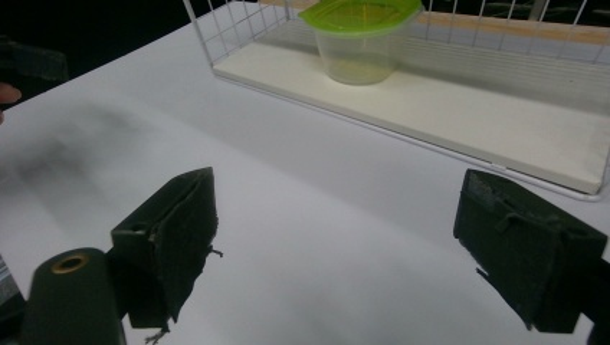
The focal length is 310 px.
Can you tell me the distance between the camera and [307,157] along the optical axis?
27.3cm

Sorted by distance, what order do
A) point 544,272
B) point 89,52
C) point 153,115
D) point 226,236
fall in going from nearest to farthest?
1. point 544,272
2. point 226,236
3. point 153,115
4. point 89,52

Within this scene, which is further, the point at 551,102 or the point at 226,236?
the point at 551,102

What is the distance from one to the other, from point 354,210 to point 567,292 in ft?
0.54

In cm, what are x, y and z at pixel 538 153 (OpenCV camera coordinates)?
(16.5, -1.3, 21.9)

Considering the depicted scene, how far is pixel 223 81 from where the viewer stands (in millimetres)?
394

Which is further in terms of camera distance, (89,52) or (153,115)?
(89,52)

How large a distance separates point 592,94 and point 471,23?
0.598 feet

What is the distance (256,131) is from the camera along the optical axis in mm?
311

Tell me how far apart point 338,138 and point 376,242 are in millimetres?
111

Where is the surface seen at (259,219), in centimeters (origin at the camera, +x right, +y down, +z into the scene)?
(-3.3, 3.5, 23.4)

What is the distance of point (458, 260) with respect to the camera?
188 millimetres

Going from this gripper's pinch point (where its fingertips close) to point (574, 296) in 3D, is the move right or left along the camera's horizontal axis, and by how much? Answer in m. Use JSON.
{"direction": "right", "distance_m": 0.047}

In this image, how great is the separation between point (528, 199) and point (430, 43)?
32.7cm

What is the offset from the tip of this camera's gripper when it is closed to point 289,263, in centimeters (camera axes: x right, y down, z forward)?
(-1.8, 5.3, 9.2)

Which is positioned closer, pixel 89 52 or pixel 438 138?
pixel 438 138

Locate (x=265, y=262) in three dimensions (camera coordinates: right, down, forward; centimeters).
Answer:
(-2.6, 6.0, 20.7)

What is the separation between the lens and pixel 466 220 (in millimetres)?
90

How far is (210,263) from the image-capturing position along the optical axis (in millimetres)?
213

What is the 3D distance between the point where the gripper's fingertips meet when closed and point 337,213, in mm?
118

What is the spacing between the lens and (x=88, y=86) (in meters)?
0.44

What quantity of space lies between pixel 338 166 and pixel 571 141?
0.551 ft

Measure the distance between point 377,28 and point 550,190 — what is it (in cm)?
17.6

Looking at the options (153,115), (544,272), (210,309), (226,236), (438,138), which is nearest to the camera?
(544,272)

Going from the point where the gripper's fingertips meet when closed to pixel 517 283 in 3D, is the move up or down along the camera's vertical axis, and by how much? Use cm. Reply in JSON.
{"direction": "down", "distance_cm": 1.9}

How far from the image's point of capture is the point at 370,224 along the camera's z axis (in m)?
0.21

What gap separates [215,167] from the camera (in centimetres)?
28.2
